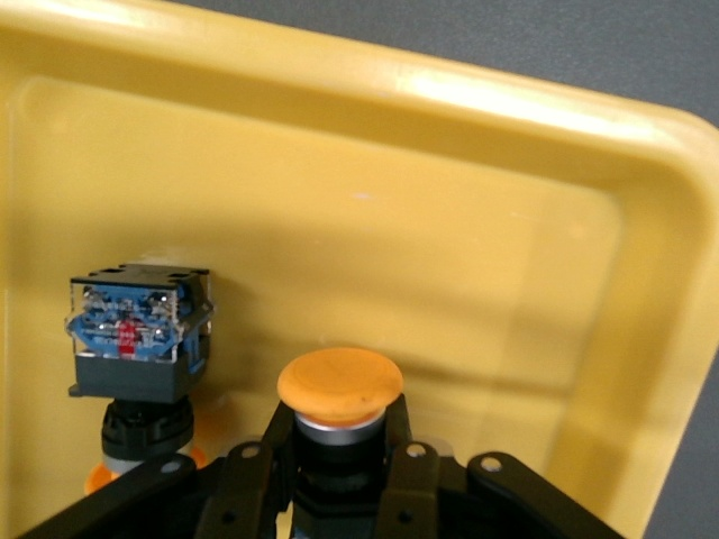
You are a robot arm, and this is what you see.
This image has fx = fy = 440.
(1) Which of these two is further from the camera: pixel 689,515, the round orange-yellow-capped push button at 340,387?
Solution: pixel 689,515
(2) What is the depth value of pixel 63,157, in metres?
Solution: 0.15
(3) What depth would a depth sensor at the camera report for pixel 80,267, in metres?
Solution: 0.16
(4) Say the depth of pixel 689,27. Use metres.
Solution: 0.14
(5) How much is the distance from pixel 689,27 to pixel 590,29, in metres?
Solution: 0.03
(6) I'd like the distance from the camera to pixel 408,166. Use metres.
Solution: 0.15
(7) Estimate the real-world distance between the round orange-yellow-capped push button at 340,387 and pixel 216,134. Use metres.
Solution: 0.10
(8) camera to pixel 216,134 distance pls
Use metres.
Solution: 0.15
